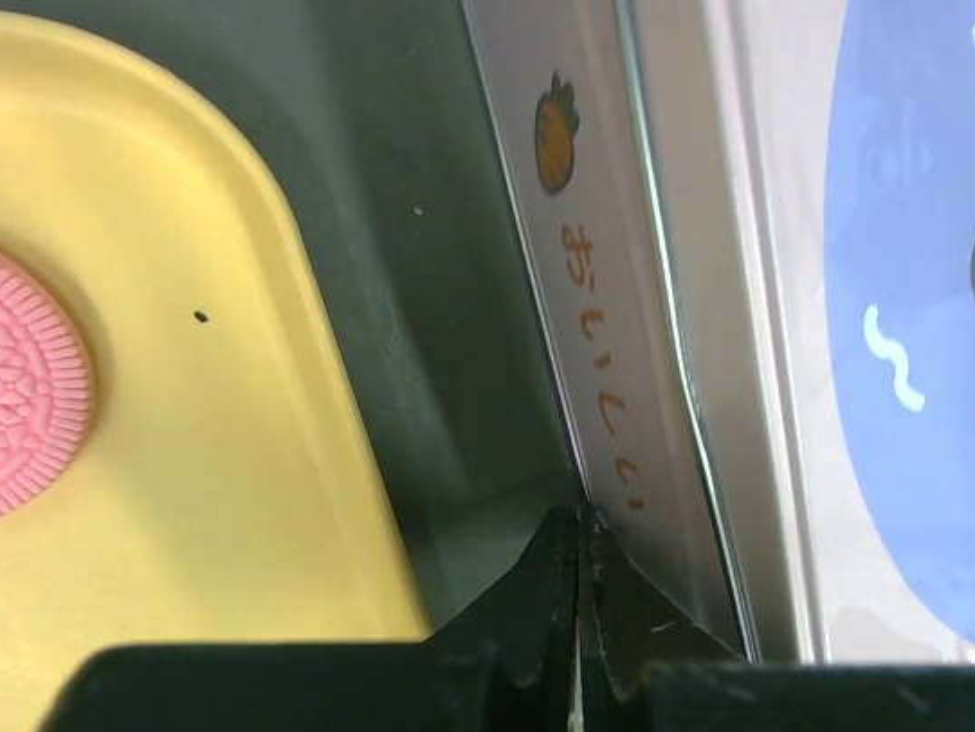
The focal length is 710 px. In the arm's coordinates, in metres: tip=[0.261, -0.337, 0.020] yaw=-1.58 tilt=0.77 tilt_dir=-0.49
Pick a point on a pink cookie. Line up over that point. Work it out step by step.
Pink cookie: at (24, 386)
Where the gripper would land: (564, 514)
Gap right in the image ≈ -0.091 m
Gap up in the image ≈ 0.035 m
Image right, in the arm's axes = (cos(yaw), sin(yaw)) = (cos(-1.58), sin(-1.58)) = (-0.009, -1.000)
Image up, in the arm's axes = (-sin(yaw), cos(yaw)) = (1.000, -0.009)
Move = gap right × image right + gap up × image up = -0.091 × (-0.009, -1.000) + 0.035 × (1.000, -0.009) = (0.036, 0.091) m
Target = tip + move = (0.261, -0.337) + (0.036, 0.091) = (0.297, -0.246) m
Distance to move = √(0.036² + 0.091²) = 0.098 m
Lined up before the move (within 0.02 m)? 0.098 ≥ 0.02, so no
